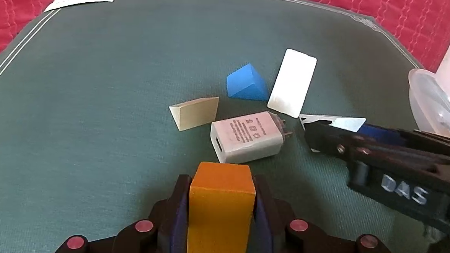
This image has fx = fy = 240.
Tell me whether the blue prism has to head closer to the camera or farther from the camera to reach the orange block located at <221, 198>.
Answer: closer
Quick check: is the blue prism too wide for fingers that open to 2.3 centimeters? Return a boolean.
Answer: True
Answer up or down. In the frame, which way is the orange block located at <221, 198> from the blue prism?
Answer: down
